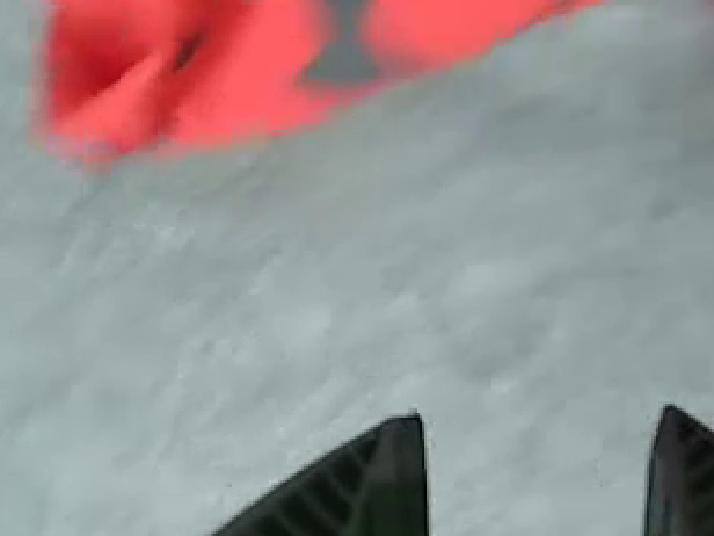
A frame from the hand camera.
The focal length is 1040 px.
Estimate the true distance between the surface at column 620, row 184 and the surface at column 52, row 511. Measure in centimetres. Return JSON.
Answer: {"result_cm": 17.4}
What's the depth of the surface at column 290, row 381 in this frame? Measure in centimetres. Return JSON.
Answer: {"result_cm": 27.0}
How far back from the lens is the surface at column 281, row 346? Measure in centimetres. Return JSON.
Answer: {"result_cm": 27.0}
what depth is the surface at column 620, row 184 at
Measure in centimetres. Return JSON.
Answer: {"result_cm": 24.0}
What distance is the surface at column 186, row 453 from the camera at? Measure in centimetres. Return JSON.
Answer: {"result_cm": 28.1}
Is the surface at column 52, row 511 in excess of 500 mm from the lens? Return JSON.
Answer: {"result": false}
